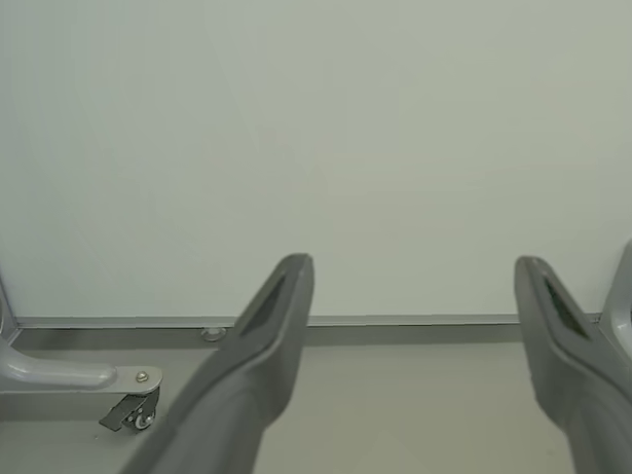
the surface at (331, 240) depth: 73.6 cm
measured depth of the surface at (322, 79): 62.7 cm
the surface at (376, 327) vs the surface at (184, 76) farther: The surface at (376, 327)
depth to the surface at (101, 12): 59.3 cm
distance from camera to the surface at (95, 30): 60.1 cm
